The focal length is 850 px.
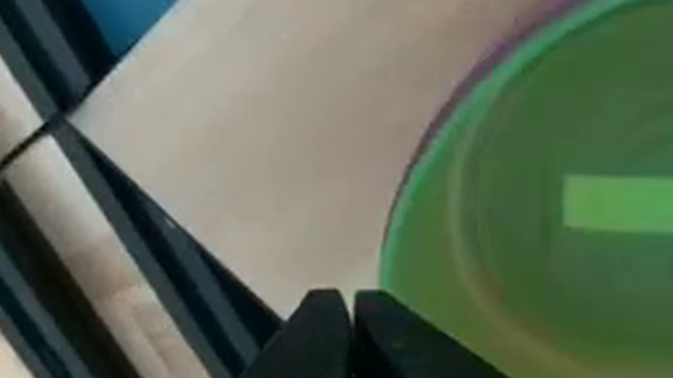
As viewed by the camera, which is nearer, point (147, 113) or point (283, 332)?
point (283, 332)

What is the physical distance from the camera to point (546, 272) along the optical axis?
0.585 ft

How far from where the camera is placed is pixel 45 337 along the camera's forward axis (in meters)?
0.248

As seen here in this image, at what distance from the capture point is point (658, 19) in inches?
6.19

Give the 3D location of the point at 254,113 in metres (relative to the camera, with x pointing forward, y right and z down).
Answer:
(0.180, -0.018, -0.016)

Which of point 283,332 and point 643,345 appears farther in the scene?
point 643,345

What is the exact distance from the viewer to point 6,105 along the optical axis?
9.24 inches

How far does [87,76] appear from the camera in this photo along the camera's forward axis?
0.213 m

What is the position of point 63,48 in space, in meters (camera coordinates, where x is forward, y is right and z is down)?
(0.210, -0.070, -0.036)

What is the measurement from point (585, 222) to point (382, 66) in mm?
52

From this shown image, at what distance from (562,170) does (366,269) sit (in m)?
0.049

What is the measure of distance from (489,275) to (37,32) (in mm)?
125

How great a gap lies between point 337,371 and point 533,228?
103 mm

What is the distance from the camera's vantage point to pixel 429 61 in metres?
0.171

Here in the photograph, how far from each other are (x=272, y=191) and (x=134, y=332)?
0.339ft

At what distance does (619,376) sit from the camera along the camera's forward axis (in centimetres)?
18.3

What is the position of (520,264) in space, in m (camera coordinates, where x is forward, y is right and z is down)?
(0.177, 0.037, 0.016)

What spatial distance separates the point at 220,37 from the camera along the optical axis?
6.84 inches

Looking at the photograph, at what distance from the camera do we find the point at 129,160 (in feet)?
0.616

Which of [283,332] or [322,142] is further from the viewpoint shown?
[322,142]

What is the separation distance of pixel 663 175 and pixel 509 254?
3.3cm
